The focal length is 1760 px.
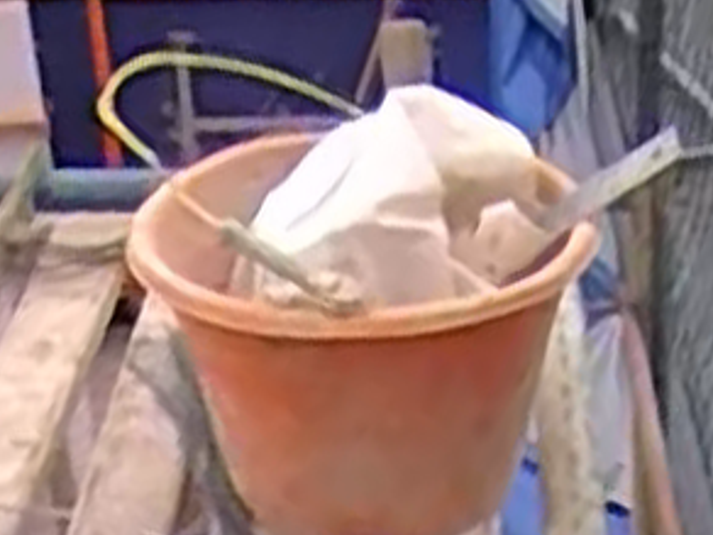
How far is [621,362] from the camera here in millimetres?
1746

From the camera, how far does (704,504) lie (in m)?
2.310

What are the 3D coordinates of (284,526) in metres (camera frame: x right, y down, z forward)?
(-0.046, 0.166, 1.135)

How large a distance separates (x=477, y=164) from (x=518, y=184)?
32mm

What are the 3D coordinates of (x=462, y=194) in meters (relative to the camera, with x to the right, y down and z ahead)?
(0.069, -0.047, 1.139)

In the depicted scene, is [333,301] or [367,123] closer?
[333,301]

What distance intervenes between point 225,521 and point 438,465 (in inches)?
5.55

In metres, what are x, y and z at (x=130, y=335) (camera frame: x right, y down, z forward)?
(-0.170, 0.052, 1.348)

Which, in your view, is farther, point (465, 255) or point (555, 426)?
point (555, 426)

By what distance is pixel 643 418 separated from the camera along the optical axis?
1.728 metres

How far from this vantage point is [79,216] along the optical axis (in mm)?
1580

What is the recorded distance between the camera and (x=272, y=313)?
3.368ft

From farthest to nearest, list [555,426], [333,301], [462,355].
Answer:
[555,426], [462,355], [333,301]

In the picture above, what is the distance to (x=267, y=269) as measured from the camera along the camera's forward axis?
3.421ft

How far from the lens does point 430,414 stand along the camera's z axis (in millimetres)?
1112

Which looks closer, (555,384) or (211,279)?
(211,279)

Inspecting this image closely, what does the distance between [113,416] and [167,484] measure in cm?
11.0

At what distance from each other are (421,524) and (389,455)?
48 mm

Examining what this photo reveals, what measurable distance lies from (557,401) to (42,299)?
43.9 centimetres

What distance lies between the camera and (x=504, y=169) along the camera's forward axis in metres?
1.126

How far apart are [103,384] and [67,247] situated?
0.786ft

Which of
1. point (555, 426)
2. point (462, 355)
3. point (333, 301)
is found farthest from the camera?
point (555, 426)

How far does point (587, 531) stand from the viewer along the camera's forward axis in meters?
1.156
